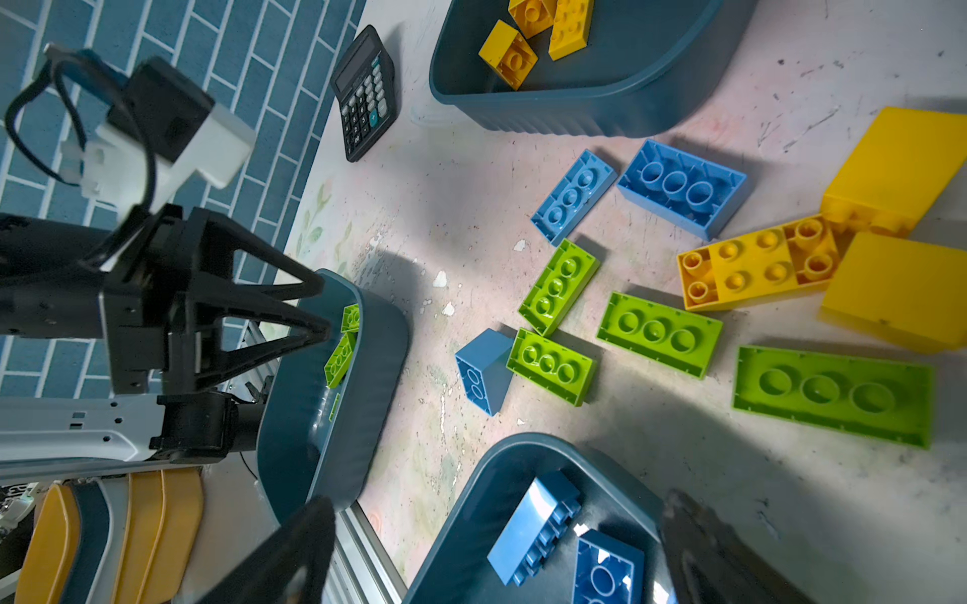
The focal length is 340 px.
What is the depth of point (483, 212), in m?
0.331
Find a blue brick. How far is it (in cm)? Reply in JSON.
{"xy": [589, 179], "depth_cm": 25.0}
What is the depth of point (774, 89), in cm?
19.6
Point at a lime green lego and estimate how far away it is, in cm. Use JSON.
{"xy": [868, 397], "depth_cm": 14.5}
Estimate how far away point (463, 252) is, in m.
0.338
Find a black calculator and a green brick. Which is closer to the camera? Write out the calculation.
Black calculator: pixel (364, 74), depth: about 51.5 cm
Green brick: pixel (572, 265), depth: about 24.8 cm
Compare the depths: 24.8 < 51.5
Answer: green brick
